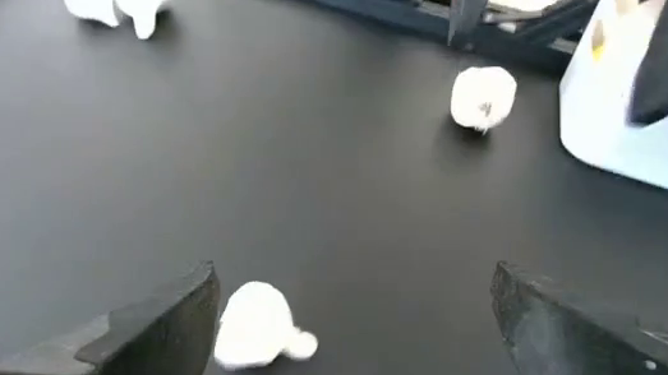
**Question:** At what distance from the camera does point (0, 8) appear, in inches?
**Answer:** 13.1 inches

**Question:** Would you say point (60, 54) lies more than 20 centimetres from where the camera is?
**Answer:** Yes

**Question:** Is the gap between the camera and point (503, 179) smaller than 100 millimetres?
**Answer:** No

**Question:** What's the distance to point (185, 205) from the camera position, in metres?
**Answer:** 0.219 metres

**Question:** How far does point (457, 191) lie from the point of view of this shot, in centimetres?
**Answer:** 25.6 centimetres

